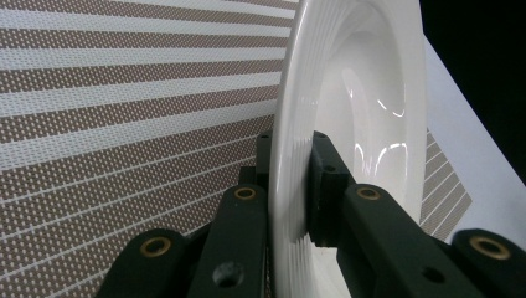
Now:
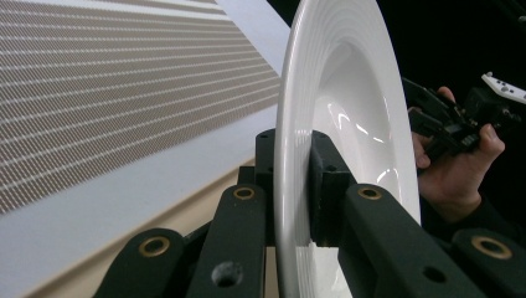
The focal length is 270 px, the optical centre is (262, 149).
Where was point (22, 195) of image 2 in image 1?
out of view
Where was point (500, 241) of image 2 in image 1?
on the gripper
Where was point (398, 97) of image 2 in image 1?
moved
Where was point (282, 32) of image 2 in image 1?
[447, 90]
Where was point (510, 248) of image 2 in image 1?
on the gripper
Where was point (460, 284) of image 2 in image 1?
on the gripper
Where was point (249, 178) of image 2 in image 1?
on the gripper
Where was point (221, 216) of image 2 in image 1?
on the gripper
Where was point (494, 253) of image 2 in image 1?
on the gripper
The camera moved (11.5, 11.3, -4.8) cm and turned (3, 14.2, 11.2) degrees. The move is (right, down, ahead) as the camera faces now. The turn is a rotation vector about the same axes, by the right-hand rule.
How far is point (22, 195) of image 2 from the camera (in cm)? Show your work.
Same point in image 1: out of view, so can't triangulate
Depth by eye ≈ 13.8 cm
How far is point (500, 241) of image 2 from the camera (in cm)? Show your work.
Same point in image 1: it moves with the camera, so can't triangulate
Depth by eye ≈ 6.0 cm
